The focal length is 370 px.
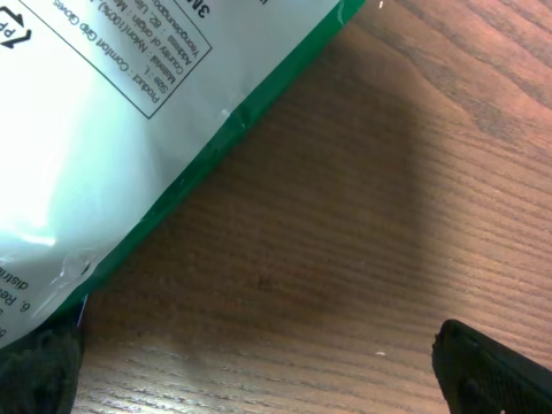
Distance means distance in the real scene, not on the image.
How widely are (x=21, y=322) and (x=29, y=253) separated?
0.02m

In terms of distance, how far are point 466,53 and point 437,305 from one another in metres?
0.09

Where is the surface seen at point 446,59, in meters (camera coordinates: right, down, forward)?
(0.062, -0.054, 0.139)

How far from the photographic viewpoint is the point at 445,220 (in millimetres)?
138

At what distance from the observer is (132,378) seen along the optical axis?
0.326 ft

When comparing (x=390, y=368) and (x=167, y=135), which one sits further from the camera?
(x=390, y=368)

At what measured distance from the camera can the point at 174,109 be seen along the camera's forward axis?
82mm

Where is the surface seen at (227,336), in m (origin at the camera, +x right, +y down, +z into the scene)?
(-0.015, 0.038, 0.110)

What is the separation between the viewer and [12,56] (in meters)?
0.07

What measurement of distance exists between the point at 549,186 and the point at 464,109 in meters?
0.05

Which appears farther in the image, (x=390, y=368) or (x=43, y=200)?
(x=390, y=368)

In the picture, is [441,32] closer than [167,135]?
No

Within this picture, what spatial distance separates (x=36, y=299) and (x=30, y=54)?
49 millimetres

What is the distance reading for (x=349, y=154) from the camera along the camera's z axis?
0.12 meters

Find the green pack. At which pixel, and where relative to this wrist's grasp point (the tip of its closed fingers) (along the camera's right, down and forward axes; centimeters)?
[59, 150], offset (-3.7, -4.5, -2.3)

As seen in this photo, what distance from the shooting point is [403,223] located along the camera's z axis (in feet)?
0.44

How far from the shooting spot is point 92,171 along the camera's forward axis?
7.5cm

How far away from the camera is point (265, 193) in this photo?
115 millimetres
